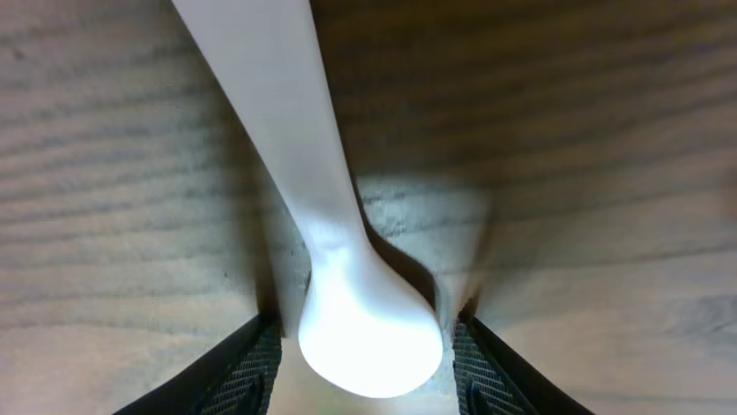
relative position of the white spoon wrt fingertips in gripper coords
Give it in mm. A rough figure will do.
Right by 1 mm; up by 10 mm; back by 5 mm

